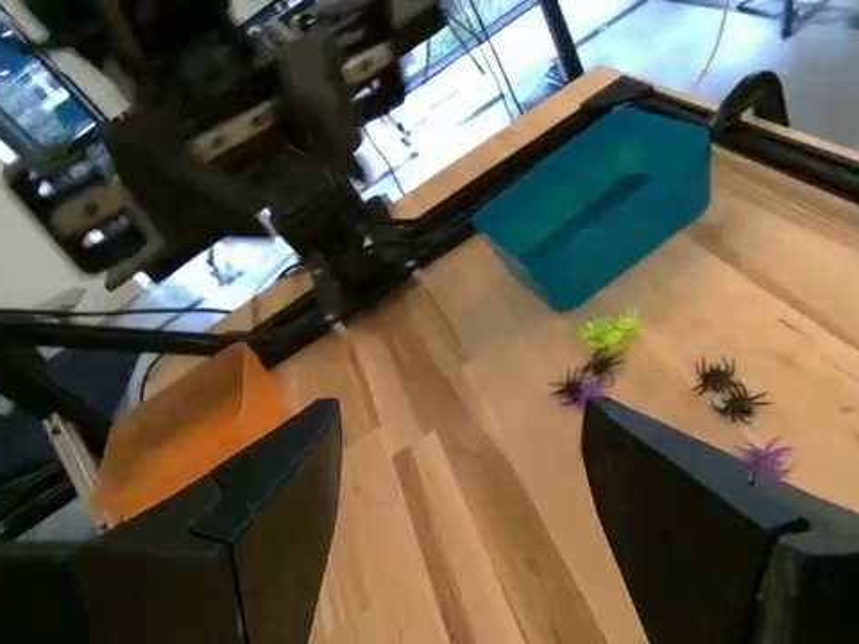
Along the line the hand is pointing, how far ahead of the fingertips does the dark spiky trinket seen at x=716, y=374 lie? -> 261 mm
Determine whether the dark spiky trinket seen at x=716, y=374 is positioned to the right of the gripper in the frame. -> yep
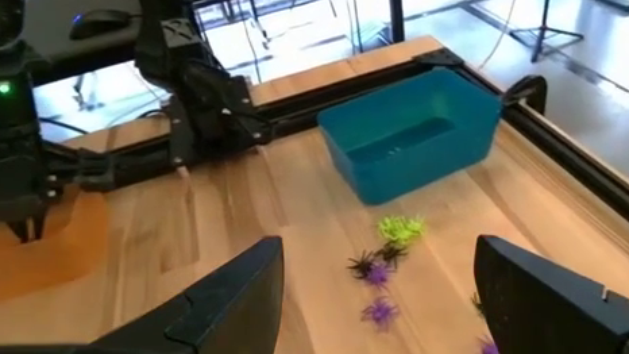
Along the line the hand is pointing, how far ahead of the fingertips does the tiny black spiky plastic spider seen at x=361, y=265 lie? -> 271 mm
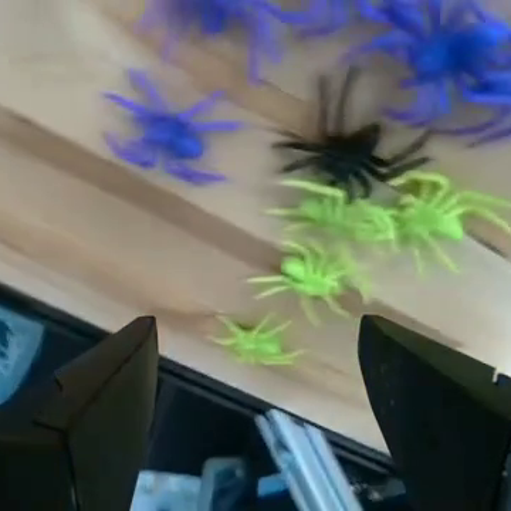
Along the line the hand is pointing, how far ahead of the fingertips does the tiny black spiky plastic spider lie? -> 8 mm
